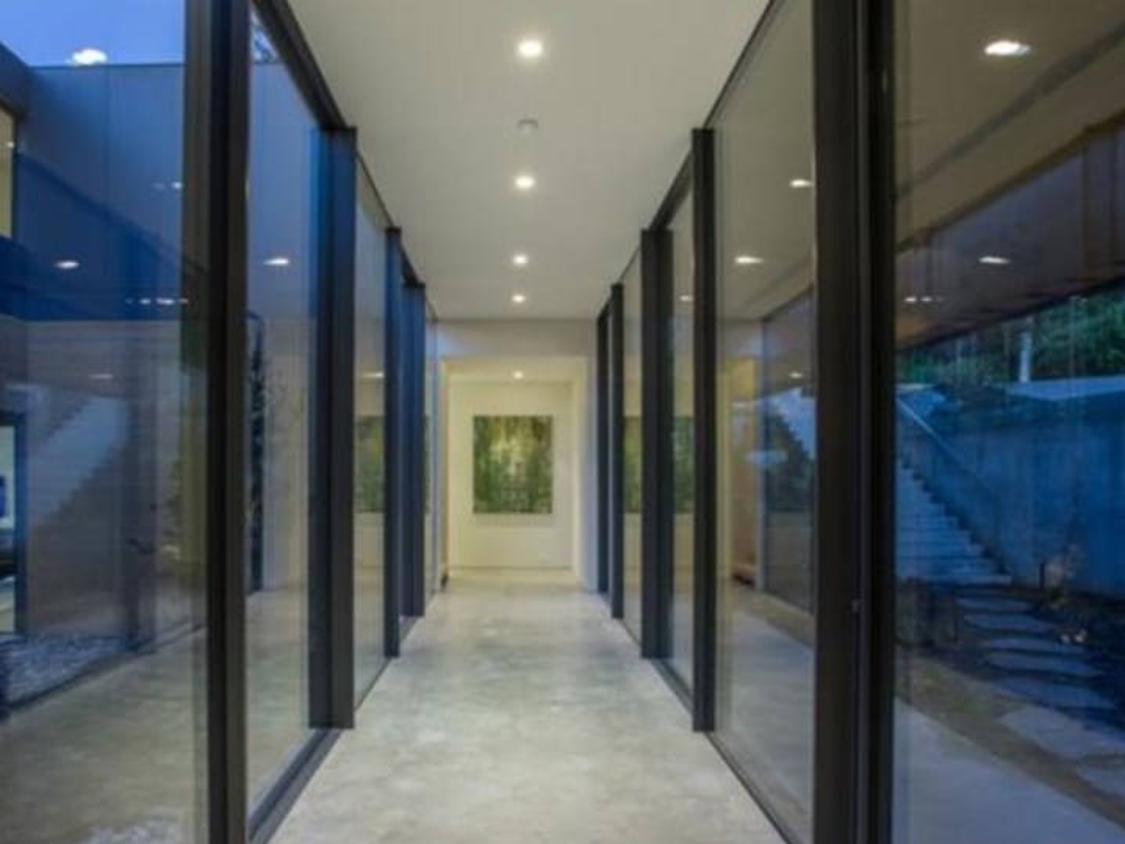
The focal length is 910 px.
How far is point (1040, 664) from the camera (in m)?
2.09
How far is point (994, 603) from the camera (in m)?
2.27
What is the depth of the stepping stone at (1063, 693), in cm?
204.1
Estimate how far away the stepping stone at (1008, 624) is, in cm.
217.4
